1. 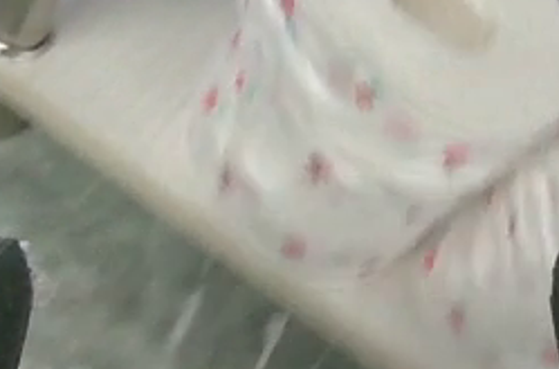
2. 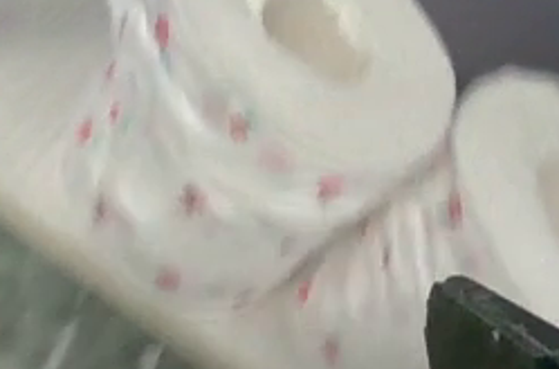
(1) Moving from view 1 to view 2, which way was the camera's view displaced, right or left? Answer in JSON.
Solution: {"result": "right"}
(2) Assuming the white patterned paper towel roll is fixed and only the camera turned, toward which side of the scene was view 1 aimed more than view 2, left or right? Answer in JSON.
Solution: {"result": "left"}
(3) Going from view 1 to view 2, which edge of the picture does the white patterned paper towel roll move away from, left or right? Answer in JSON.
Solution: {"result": "right"}
